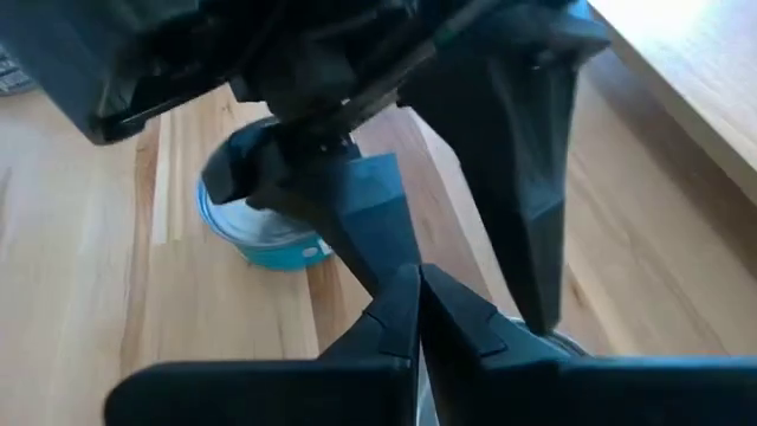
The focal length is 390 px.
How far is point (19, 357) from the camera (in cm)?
19.6
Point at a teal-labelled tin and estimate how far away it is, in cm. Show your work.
Location: (279, 244)
Opposite edges: (198, 209), (319, 261)
Size in the image = √((319 − 198)² + (261 − 209)²) = 132 px
True size ≈ 6.5 cm
Distance = focal length × true size ÷ size in the image = 390 × 6.5 ÷ 132 = 19.2 cm
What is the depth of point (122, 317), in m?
0.203
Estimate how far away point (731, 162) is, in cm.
17.6
